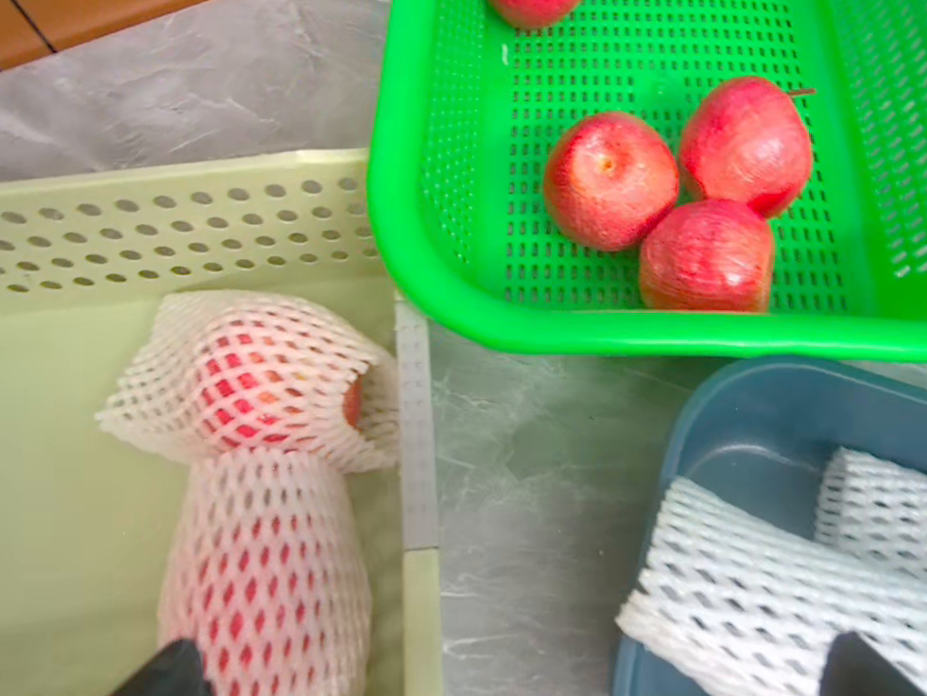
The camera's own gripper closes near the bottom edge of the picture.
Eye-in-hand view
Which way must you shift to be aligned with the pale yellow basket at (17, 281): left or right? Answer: left
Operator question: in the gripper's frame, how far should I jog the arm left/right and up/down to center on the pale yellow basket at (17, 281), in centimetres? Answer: left 22.8, down 3.1
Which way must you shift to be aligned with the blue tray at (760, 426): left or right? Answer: right
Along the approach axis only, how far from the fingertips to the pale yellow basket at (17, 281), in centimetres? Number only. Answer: 20.3
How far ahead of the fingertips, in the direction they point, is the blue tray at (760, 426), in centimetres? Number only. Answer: 16.3
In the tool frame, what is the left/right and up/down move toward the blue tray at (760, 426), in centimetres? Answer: right 10.6, down 7.8
